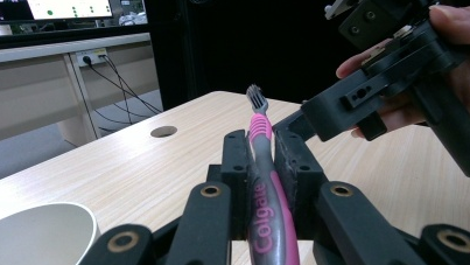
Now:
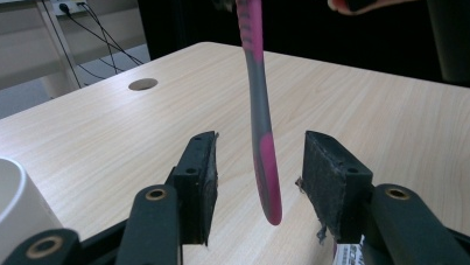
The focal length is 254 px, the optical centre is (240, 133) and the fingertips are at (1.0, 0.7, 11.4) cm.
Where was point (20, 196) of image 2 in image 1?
[94, 236]
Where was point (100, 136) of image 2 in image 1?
[128, 180]
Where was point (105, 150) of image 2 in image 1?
[133, 194]
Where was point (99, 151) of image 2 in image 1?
[128, 195]
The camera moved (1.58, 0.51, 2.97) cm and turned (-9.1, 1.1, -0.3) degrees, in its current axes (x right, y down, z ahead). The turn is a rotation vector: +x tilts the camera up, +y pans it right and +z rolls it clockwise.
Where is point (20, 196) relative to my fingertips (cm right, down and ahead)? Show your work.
Same point in image 1: (94, 236)
Lens distortion: small
With the camera's turn undone = (94, 236) rotated by (9.1, -1.1, 0.3) degrees = (94, 192)
Shift in x = 94 − 20 = 74 px
Pixels from centre = 94 − 240 = -146 px
Depth = (focal length × move right − pixels from centre × move ahead) ÷ shift = (254 × 1.58 − (-146) × 2.97) ÷ 74 = (401.32 − (-433.62)) ÷ 74 = 834.94 ÷ 74 = 11.3 cm
Right of the camera = (x − centre x) × depth ÷ focal length = (20 − 240) × 11.3 ÷ 254 = -9.8 cm
Down from the camera = (y − centre y) × depth ÷ focal length = (196 − 133) × 11.3 ÷ 254 = 2.8 cm
Offset = (right, down, depth) − fingertips = (-9.8, 2.8, 11.3) − (1.0, 0.7, 11.4) = (-10.8, 2.1, -0.1) cm
Between the fingers? no
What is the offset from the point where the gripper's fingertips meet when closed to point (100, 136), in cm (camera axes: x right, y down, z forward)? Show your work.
Same point in image 1: (128, 180)
Lens distortion: small
With the camera's turn undone = (128, 180) rotated by (9.1, -1.1, 0.3) degrees = (124, 139)
Shift in x = 124 − 100 = 24 px
Pixels from centre = 124 − 240 = -116 px
Depth = (focal length × move right − pixels from centre × move ahead) ÷ shift = (254 × 1.58 − (-116) × 2.97) ÷ 24 = (401.32 − (-344.52)) ÷ 24 = 745.84 ÷ 24 = 31.1 cm
Right of the camera = (x − centre x) × depth ÷ focal length = (100 − 240) × 31.1 ÷ 254 = -17.1 cm
Down from the camera = (y − centre y) × depth ÷ focal length = (136 − 133) × 31.1 ÷ 254 = 0.4 cm
Offset = (right, down, depth) − fingertips = (-17.1, 0.4, 31.1) − (1.0, 0.7, 11.4) = (-18.1, -0.3, 19.7) cm
Between the fingers? no
